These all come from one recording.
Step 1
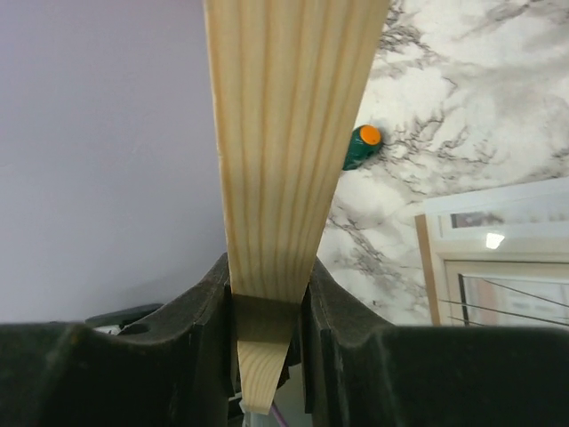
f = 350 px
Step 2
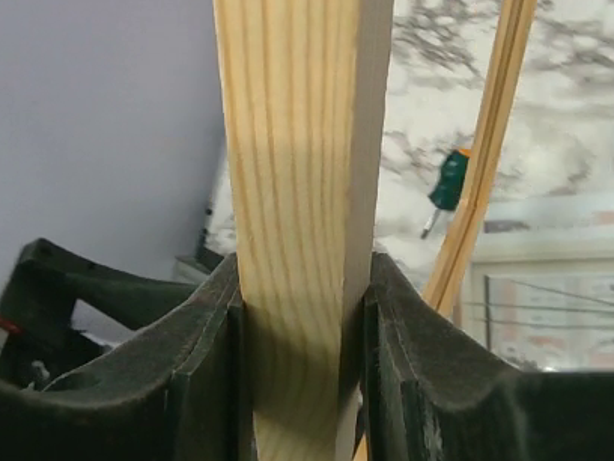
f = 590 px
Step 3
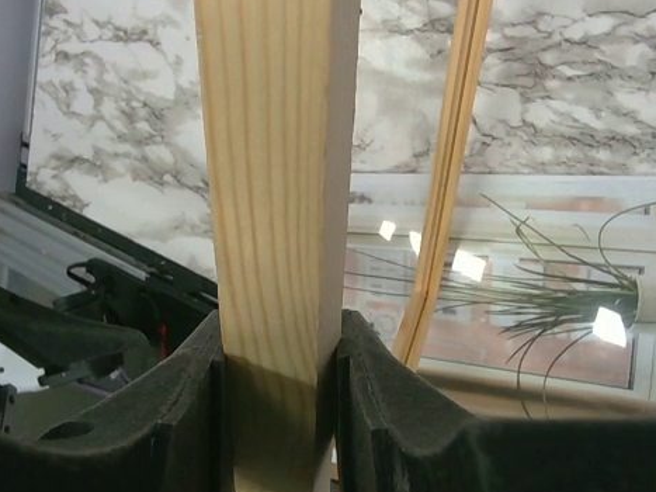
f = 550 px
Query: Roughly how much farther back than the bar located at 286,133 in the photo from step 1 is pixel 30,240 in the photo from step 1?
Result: The front-to-back separation from the bar located at 286,133 in the photo from step 1 back to pixel 30,240 in the photo from step 1 is 50 cm.
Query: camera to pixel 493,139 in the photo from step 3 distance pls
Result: The camera is separated from pixel 493,139 in the photo from step 3 by 45 cm.
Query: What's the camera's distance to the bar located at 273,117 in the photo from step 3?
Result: The distance between the lens and the bar located at 273,117 in the photo from step 3 is 8 cm.
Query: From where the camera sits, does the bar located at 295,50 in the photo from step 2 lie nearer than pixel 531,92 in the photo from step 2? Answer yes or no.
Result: Yes.
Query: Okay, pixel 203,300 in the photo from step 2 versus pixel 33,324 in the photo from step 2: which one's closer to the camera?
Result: Comparing how far pixel 203,300 in the photo from step 2 and pixel 33,324 in the photo from step 2 are from the camera, the nearer is pixel 203,300 in the photo from step 2.
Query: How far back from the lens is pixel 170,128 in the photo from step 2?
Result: The z-distance from the camera to pixel 170,128 in the photo from step 2 is 84 cm.
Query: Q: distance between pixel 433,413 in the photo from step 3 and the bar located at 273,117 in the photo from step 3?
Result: Taking depth into account, pixel 433,413 in the photo from step 3 and the bar located at 273,117 in the photo from step 3 are 5 cm apart.
